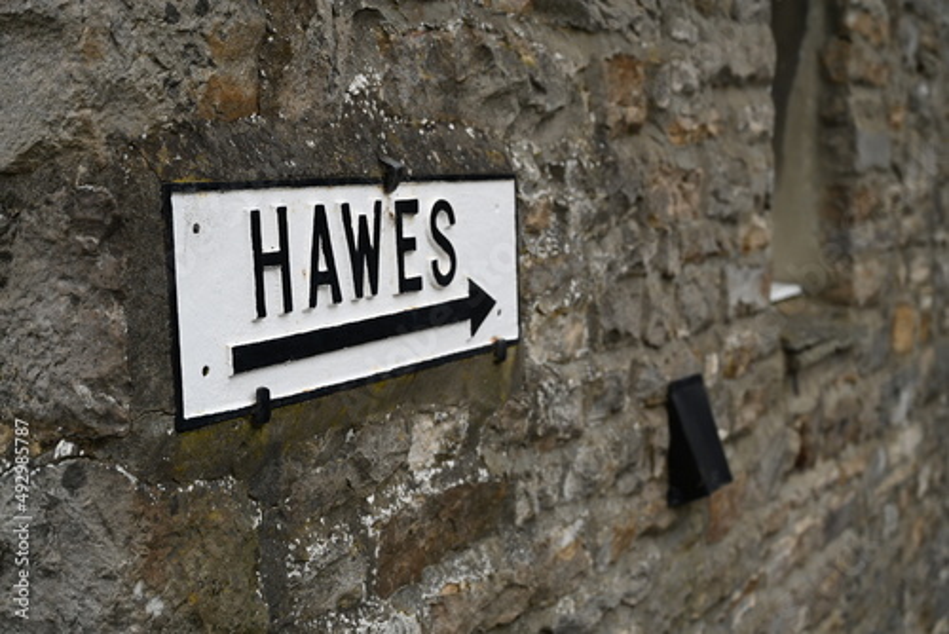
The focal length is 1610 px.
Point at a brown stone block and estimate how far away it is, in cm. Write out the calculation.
Position in the image: (437, 532)
Edges: (376, 578), (505, 486)
Size in pixels = √((505 − 376)² + (578 − 486)²) = 158 px
True size ≈ 21.3 cm
Distance from the camera = focal length × true size ÷ size in pixels = 1610 × 21.3 ÷ 158 = 217.0 cm
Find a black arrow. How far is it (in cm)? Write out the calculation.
Position in the image: (363, 331)
Edges: (232, 359), (494, 302)
Size in pixels = √((494 − 232)² + (359 − 302)²) = 268 px
True size ≈ 32.8 cm
Distance from the camera = focal length × true size ÷ size in pixels = 1610 × 32.8 ÷ 268 = 197.0 cm
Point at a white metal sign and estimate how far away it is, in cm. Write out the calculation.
Position in the image: (333, 285)
Edges: (173, 316), (515, 251)
Size in pixels = √((515 − 173)² + (316 − 251)²) = 348 px
True size ≈ 41.7 cm
Distance from the camera = focal length × true size ÷ size in pixels = 1610 × 41.7 ÷ 348 = 192.9 cm
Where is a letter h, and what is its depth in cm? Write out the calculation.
Position in the image: (272, 261)
Edges: (266, 316), (278, 207)
Size in pixels = √((278 − 266)² + (316 − 207)²) = 110 px
True size ≈ 12.6 cm
Distance from the camera = focal length × true size ÷ size in pixels = 1610 × 12.6 ÷ 110 = 184.4 cm
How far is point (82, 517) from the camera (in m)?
1.747
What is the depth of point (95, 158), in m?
1.717
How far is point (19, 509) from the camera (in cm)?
175.1
